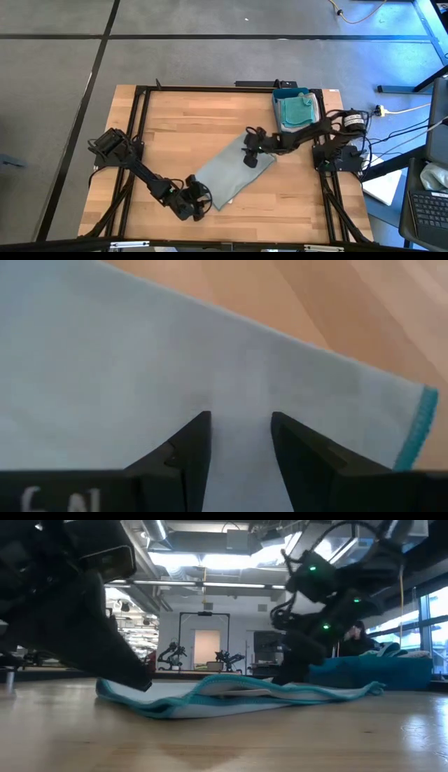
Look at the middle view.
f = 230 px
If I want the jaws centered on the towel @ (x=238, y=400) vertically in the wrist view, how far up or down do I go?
up: 0.7 centimeters

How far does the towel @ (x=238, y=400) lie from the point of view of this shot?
11.8 centimeters

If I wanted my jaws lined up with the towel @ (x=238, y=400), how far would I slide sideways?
left: 0.3 centimeters

